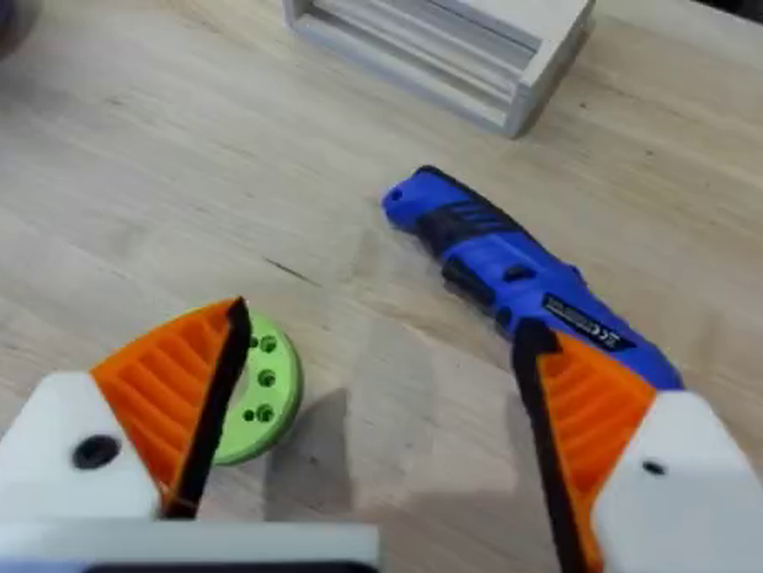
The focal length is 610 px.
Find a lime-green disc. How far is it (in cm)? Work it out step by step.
Pixel: (267, 393)
Edges: (249, 458), (281, 334)
Size in the image = sqrt((281 - 249)^2 + (458 - 334)^2) = 128 px
Real size: about 6.8 cm
Distance from the camera = focal length * real size / size in the image = 610 * 6.8 / 128 = 32.4 cm
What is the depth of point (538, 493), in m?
0.33
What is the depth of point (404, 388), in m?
0.35
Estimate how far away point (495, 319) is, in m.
0.34
